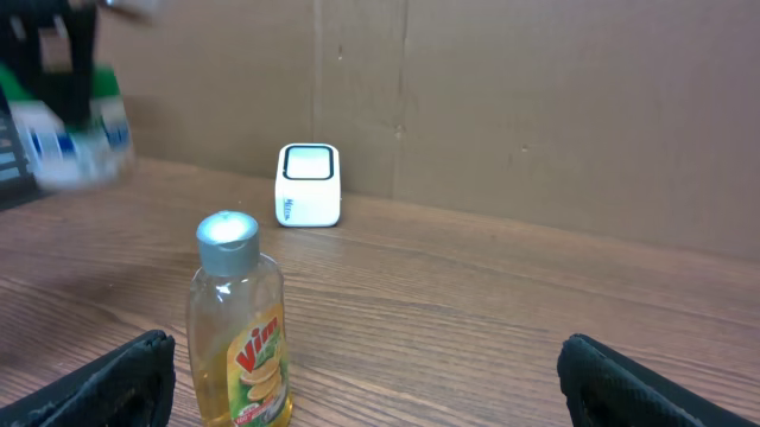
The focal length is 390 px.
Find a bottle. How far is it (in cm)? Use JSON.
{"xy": [235, 320], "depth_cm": 21.3}
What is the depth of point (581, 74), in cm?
50.8
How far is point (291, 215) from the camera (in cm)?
53.5
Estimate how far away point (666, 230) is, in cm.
55.1
